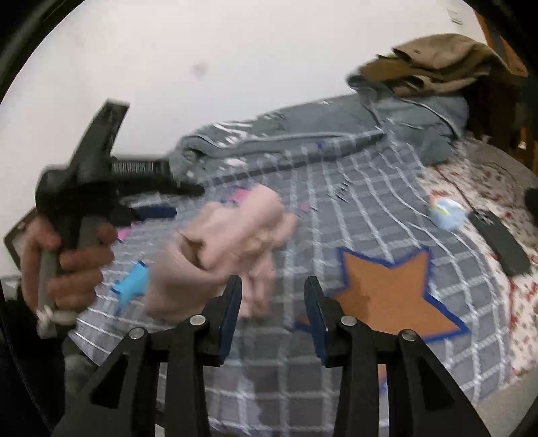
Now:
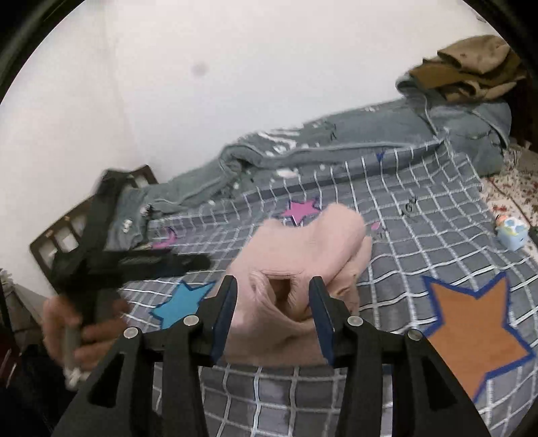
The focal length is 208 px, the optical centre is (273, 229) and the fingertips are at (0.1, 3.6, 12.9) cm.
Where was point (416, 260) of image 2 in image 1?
[335, 234]
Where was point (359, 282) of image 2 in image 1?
[276, 250]
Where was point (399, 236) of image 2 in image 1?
[325, 215]
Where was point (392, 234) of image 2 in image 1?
[320, 213]
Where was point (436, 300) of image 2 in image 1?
[347, 268]
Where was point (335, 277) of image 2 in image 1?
[245, 241]
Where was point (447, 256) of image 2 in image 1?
[367, 232]
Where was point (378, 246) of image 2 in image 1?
[301, 222]
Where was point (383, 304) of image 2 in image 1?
[294, 268]
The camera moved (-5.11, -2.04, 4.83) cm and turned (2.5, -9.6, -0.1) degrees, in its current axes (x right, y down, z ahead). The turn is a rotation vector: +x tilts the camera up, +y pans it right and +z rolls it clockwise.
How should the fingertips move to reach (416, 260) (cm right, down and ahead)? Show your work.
Match in image 1: (335, 234)
Lens distortion: too large to triangulate
Depth by eye ≈ 22.5 cm
Right of the camera ≈ 18.9 cm
Down from the camera ≈ 4.1 cm
Offset = (right, down, depth) − fingertips = (18.9, 4.1, 22.5) − (0.1, 3.6, 12.9) = (18.8, 0.5, 9.6) cm
Between the fingers? no
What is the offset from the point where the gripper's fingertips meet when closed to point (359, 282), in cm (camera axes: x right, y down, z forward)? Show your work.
Match in image 1: (276, 250)
Lens distortion: too large to triangulate
Depth by eye ≈ 23.8 cm
Right of the camera ≈ 10.8 cm
Down from the camera ≈ 6.6 cm
Offset = (right, down, depth) − fingertips = (10.8, 6.6, 23.8) − (0.1, 3.6, 12.9) = (10.7, 3.0, 10.9) cm
Between the fingers? no
